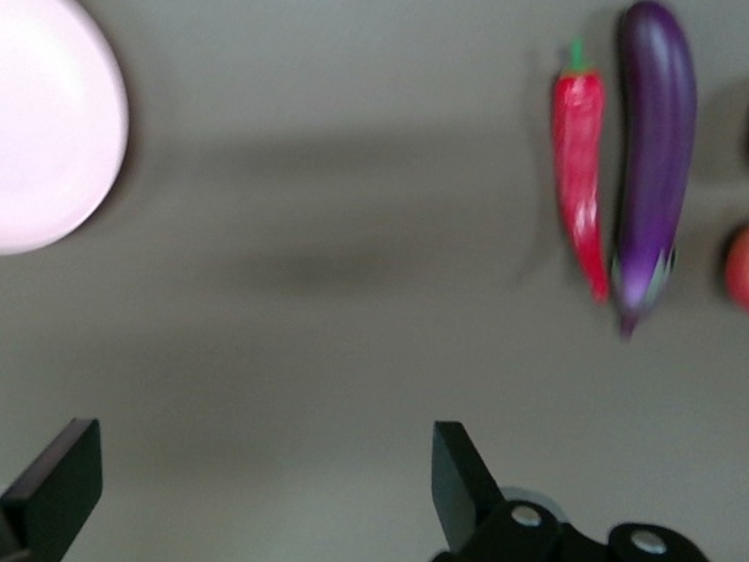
- If this image were displayed mirrored, would the red chili pepper at (575, 120) show up on the left or right half?
= left
- Is it true that the eggplant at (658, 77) is anywhere but the left half of the image?
= yes
- To set a cup down right next to the eggplant, which side of the image should it go on, left or right?
= right
